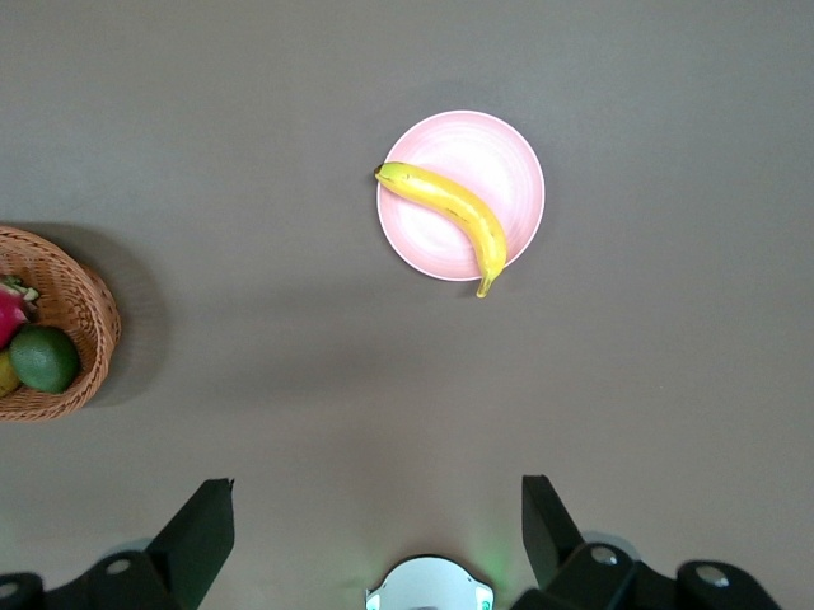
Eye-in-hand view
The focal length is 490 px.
In which direction and by how much should the end effector translate sideways to align with the banana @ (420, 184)? Measure in inches. Answer: 1.0 to the right
How much should the hand move up or down, in its own frame, to line up with the banana? Measure in inches. Answer: 5.9 up
Along the line the hand is pointing, how far ahead of the fingertips does the banana lie? Measure in inches. Digits only. Answer: 16.2
